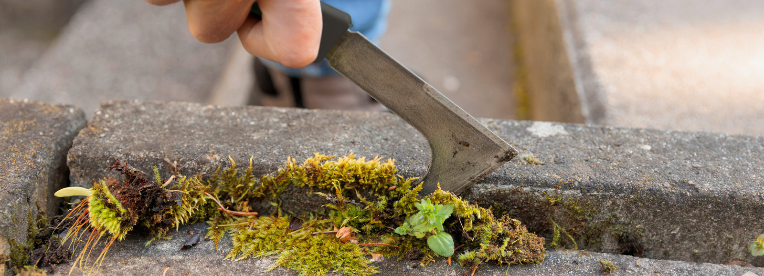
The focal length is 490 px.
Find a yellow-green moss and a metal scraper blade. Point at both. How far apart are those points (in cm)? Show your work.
Yellow-green moss: pixel (109, 213), depth ≈ 26.5 cm
Metal scraper blade: pixel (424, 114), depth ≈ 27.8 cm
Offset in the image plane ≈ 17.9 cm
Depth offset = 27.8 − 26.5 = 1.3 cm
Distance = √(offset in the image plane² + depth offset²) = √(17.9² + 1.3²) = 17.9 cm
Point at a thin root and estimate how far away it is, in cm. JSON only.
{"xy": [228, 210], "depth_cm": 29.6}
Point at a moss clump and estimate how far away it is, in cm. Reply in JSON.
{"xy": [492, 233], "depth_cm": 27.7}
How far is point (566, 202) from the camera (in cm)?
29.8
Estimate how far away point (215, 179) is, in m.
0.302
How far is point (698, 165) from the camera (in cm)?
31.3
